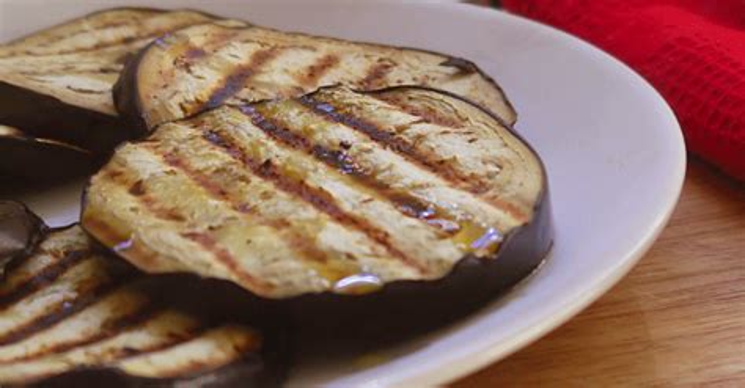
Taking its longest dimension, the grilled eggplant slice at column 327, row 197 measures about 90 millimeters.
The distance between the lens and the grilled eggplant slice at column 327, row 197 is 312 millimeters.
